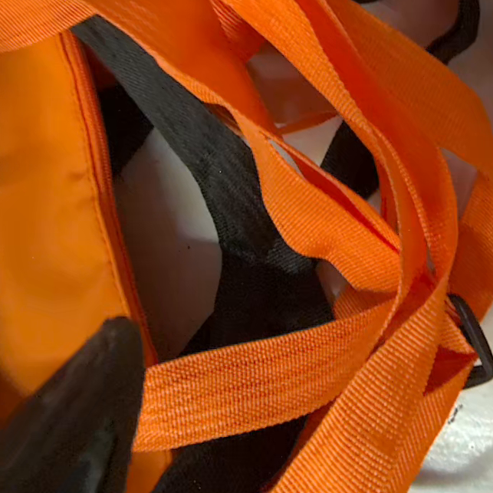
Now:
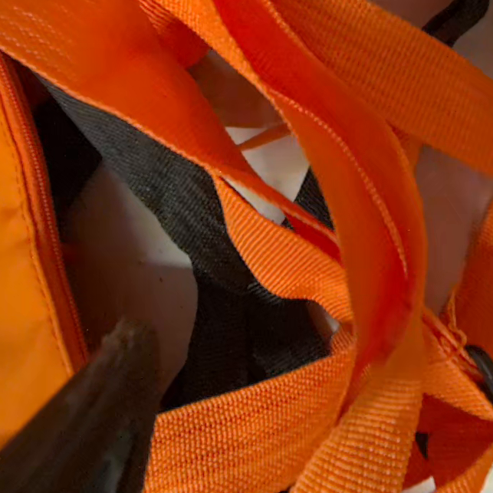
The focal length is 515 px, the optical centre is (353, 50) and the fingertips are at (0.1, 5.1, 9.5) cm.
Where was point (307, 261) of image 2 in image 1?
[328, 221]
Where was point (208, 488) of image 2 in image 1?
[243, 412]
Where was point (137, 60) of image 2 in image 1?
[211, 55]
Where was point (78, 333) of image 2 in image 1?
[130, 277]
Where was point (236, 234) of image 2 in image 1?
[270, 201]
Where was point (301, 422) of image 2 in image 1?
[325, 363]
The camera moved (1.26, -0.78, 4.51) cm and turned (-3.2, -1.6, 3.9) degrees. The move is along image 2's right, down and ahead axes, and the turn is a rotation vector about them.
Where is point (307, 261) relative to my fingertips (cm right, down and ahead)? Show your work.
Same point in image 1: (328, 221)
Lens distortion: small
With the camera's turn undone = (328, 221) rotated by (3.2, 1.6, -3.9) degrees = (353, 190)
Disparity in y = 190 - 261 = -71 px
Pixels from centre = 190 - 50 = 140 px
Depth = (focal length * move down - pixels from centre * move ahead) / disparity = (515 * (-0.78) - 140 * 4.51) / (-71) = (-401.7 - 631.4) / (-71) = -1033.1 / (-71) = 14.6 cm
Right of the camera ~ -1.3 cm
Down from the camera ~ 5.5 cm
Offset = (right, down, depth) - fingertips = (-1.3, 5.5, 14.6) - (0.1, 5.1, 9.5) = (-1.4, 0.4, 5.1) cm
Would the fingertips close on that exact spot? no
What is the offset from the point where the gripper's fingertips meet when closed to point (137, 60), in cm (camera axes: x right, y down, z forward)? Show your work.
Same point in image 1: (211, 55)
Lens distortion: small
With the camera's turn undone = (211, 55) rotated by (3.2, 1.6, -3.9) degrees = (226, 35)
Disparity in x = 226 - 137 = 89 px
Pixels from centre = 226 - 353 = -127 px
Depth = (focal length * move right - pixels from centre * move ahead) / disparity = (515 * 1.26 - (-127) * 4.51) / 89 = (648.9 - (-572.77)) / 89 = 1221.67 / 89 = 13.7 cm
Right of the camera = (x - centre x) * depth / focal length = (137 - 353) * 13.7 / 515 = -5.7 cm
Down from the camera = (y - centre y) * depth / focal length = (60 - 50) * 13.7 / 515 = 0.3 cm
Offset = (right, down, depth) - fingertips = (-5.7, 0.3, 13.7) - (0.1, 5.1, 9.5) = (-5.8, -4.8, 4.2) cm
Would the fingertips close on that exact spot? no
